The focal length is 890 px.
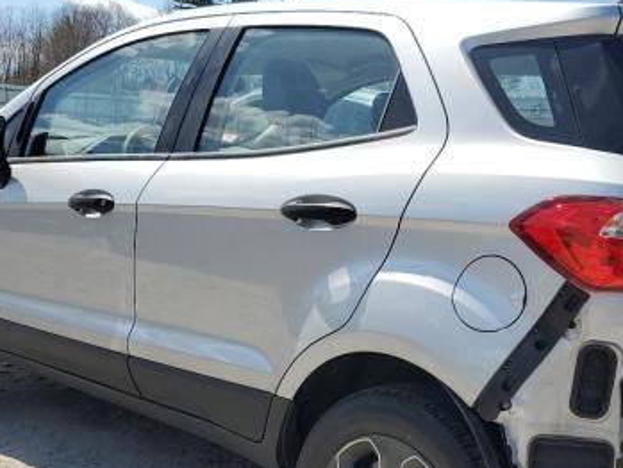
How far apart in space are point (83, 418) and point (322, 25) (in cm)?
247

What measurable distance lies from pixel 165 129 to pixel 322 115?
762 millimetres

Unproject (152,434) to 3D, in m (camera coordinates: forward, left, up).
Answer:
(4.28, 0.76, -0.97)

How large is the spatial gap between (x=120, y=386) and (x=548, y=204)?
1987 mm

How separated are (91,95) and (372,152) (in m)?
1.73

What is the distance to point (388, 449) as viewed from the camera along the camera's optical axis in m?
2.52

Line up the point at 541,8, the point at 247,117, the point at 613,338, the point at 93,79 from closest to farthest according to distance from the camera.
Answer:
the point at 613,338
the point at 541,8
the point at 247,117
the point at 93,79

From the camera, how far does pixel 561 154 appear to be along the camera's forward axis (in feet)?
7.50

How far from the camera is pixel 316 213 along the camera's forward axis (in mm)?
2705

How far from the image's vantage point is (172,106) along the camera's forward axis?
3.45 m

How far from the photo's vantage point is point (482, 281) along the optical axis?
229 centimetres

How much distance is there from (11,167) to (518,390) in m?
2.73

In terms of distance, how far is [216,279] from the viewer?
9.97ft

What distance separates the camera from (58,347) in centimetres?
377

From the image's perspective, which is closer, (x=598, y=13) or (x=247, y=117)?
(x=598, y=13)

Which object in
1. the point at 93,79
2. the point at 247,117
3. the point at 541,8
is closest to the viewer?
the point at 541,8

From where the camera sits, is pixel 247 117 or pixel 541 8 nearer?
pixel 541 8

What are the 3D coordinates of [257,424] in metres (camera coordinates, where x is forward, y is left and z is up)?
(2.93, 0.18, -0.63)

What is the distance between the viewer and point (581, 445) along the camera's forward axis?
84.9 inches

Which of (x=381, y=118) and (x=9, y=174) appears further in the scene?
(x=9, y=174)

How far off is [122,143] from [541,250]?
2.02 meters

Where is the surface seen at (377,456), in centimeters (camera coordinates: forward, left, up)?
(256, -19, -65)

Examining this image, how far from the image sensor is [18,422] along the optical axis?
4.44m
